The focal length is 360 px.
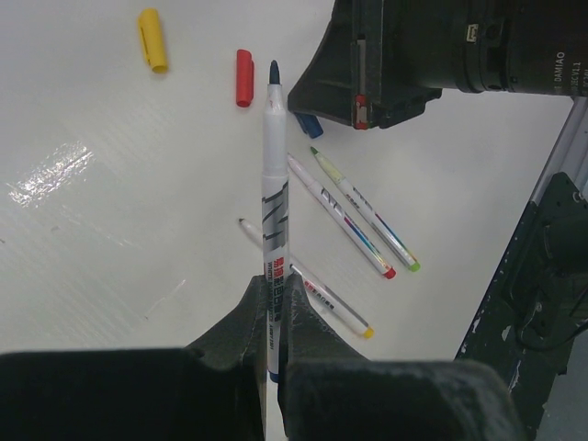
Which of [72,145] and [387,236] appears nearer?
[72,145]

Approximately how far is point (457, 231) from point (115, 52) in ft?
1.038

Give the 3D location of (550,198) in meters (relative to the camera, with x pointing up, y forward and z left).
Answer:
(0.029, 0.411, -0.293)

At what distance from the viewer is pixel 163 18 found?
249mm

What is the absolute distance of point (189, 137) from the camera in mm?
242

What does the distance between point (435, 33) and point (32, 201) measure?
0.746 ft

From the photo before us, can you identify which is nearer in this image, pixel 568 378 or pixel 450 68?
pixel 450 68

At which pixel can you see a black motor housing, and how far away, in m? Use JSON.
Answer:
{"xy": [514, 41], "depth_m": 0.149}

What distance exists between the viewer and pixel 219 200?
242 mm

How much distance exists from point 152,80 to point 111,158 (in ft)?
0.204

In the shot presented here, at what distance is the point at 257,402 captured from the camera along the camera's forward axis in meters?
0.077

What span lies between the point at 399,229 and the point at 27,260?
262 millimetres

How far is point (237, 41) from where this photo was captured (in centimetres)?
27.3

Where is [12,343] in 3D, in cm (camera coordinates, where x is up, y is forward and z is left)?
(-6.0, 17.9, 14.5)

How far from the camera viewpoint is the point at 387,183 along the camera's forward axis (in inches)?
12.33

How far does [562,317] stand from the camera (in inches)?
14.74

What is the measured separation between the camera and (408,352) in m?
0.288

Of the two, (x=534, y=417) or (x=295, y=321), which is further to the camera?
(x=534, y=417)
